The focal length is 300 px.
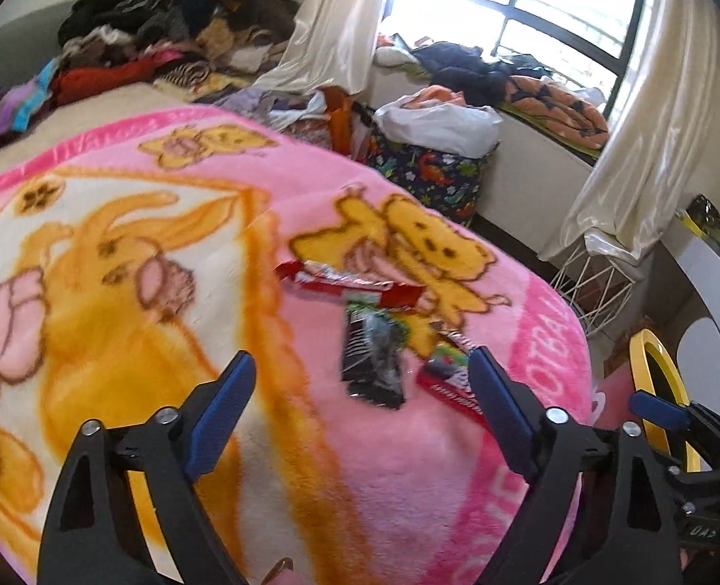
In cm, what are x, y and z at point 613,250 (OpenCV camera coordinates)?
(98.5, -14.5, 84.3)

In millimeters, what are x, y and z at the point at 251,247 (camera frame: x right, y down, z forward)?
(-81, -33, 212)

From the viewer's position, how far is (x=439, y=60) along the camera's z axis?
114.5cm

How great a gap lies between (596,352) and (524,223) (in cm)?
74.0

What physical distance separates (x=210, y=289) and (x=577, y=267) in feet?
4.52

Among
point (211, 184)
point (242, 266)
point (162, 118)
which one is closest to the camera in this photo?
point (242, 266)

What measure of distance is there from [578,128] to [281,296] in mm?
1473

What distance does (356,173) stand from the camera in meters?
0.37

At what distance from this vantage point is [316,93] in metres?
1.18

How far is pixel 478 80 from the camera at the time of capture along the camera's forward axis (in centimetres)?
103.1

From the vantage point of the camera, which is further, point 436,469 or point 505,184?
point 505,184

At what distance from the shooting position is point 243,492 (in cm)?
10.8

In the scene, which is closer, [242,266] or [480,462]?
[480,462]

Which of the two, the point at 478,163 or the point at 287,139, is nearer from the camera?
the point at 287,139

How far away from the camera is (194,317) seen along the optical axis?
6.16 inches

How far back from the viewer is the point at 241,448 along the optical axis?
0.12 m

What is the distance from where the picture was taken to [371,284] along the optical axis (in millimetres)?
213

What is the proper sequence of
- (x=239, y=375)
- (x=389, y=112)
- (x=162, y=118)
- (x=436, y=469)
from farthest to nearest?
1. (x=389, y=112)
2. (x=162, y=118)
3. (x=436, y=469)
4. (x=239, y=375)

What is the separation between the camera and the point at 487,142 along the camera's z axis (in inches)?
37.44

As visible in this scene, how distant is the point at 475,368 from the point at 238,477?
0.12m

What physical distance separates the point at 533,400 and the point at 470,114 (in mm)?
1125

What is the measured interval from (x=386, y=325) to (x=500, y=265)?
0.20 metres

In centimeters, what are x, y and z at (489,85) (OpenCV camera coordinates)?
(59.3, -93.0, 102.3)
